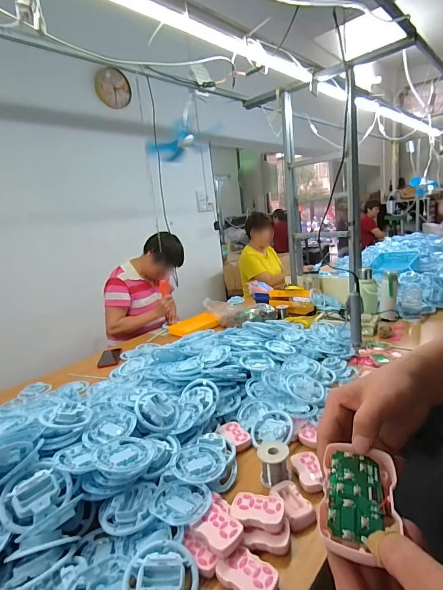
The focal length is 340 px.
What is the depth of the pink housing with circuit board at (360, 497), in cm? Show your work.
Opposite edges: (372, 449), (372, 567)
Actual size: about 8.8 cm
Size in pixels = 567 - 449 = 118 px
Distance = focal length * actual size / size in pixels = 340 * 8.8 / 118 = 25.4 cm
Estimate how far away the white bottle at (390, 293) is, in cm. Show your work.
Opposite edges: (390, 272), (388, 322)
Actual size: about 21.9 cm
Size in pixels = sqrt((390 - 388)^2 + (322 - 272)^2) = 50 px
Distance = focal length * actual size / size in pixels = 340 * 21.9 / 50 = 148.9 cm
